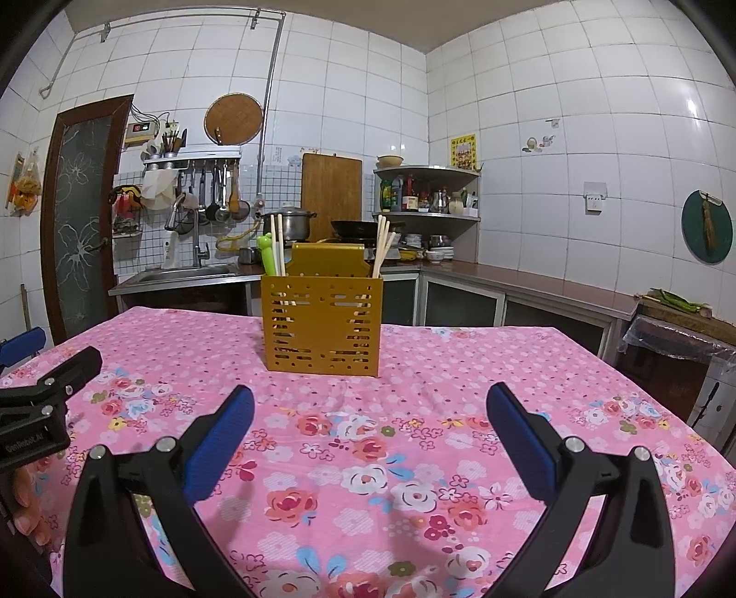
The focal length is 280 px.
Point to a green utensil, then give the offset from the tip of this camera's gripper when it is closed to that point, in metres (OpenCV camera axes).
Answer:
(266, 255), offset (-0.133, -0.096, 0.215)

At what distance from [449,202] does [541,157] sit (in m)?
0.698

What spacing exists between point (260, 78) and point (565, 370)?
81.82 inches

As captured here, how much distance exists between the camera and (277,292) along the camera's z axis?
33.9 centimetres

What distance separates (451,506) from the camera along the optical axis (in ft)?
0.535

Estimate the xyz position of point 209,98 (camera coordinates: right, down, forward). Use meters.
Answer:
(-0.971, -1.243, 1.190)

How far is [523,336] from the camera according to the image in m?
0.507

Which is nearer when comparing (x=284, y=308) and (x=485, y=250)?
(x=284, y=308)

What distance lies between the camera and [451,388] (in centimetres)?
33.2

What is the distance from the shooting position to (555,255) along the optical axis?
1.358m

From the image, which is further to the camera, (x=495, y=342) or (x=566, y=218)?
(x=566, y=218)

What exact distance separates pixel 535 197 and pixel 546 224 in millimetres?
182

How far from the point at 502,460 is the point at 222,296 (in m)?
1.196

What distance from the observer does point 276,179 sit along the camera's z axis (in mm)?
1560

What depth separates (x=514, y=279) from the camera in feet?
3.925

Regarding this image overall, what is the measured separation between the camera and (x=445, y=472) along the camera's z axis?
0.199 m

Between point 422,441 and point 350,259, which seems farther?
point 350,259

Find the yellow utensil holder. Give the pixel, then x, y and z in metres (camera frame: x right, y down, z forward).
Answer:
(322, 324), at (-0.058, 0.028, 0.350)

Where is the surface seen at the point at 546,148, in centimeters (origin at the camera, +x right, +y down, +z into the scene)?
(105.6, -91.4, 125.5)
